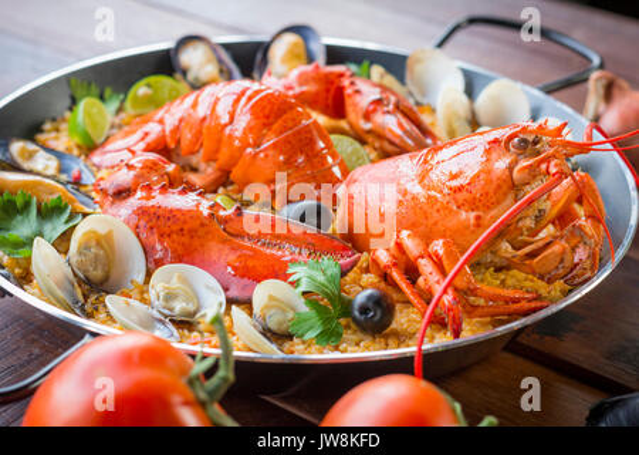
Operator: Roughly how far is the parsley sprig seen at (318,312) from the red tomato seen at (118,387) in the actual scene?
Robot: About 0.139 m.
Operator: The red tomato seen at (118,387) and the white clam seen at (107,253): which one is nearer to the camera?
Robot: The red tomato is closest.
Operator: What's the straight distance from the red lobster seen at (208,229) over to the spot at (445,125)?
Robot: About 0.206 m, straight-line.
